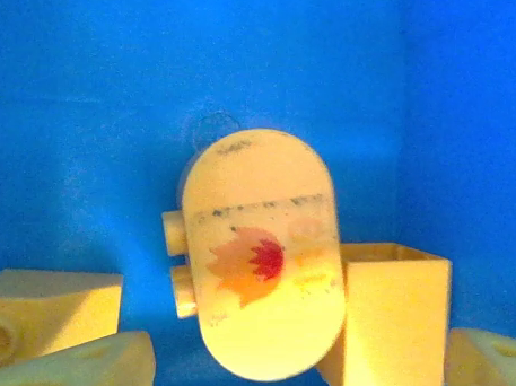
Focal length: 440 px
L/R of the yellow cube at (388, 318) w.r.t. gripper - Right.
